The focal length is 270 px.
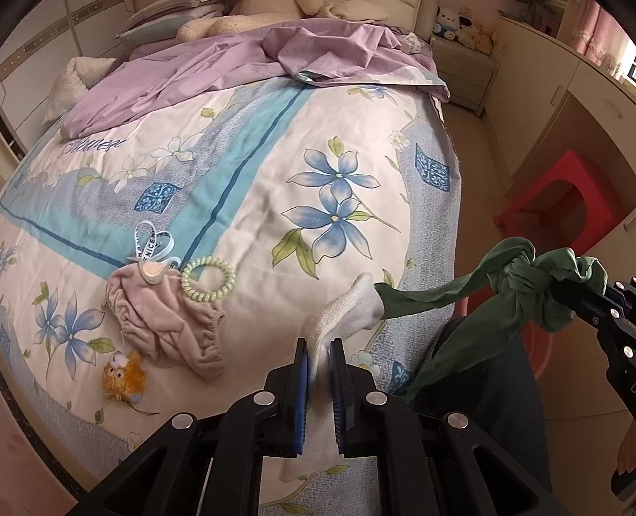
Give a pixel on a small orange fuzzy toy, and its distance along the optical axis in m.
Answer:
(123,378), 0.203 m

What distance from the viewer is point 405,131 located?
19.72 inches

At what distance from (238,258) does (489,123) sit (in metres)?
1.62

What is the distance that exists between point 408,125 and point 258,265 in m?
0.47

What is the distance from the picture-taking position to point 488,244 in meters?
0.83

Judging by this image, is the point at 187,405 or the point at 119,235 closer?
the point at 187,405

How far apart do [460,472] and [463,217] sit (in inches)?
39.73

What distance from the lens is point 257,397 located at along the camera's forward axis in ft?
0.24

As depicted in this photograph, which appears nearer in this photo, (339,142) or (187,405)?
(187,405)

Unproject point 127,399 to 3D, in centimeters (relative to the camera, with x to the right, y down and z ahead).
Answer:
(-20.8, 14.7, 20.1)

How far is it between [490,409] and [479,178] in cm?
110.5

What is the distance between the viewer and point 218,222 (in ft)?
1.12

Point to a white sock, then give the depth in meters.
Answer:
(349, 307), 0.128 meters

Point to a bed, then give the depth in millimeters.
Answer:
[242,165], 402 millimeters

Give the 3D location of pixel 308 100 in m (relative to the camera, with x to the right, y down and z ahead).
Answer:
(-0.020, -0.347, 0.508)

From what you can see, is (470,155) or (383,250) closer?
(383,250)

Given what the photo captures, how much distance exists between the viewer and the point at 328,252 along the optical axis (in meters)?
0.30

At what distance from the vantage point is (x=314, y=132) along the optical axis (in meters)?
0.43

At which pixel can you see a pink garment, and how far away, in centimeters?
[168, 320], 23.4 centimeters

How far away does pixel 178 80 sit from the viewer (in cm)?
56.4

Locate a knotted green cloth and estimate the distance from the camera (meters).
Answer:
(529, 277), 0.116 meters

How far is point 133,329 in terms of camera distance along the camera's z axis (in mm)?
229

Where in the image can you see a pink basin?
[538, 350]
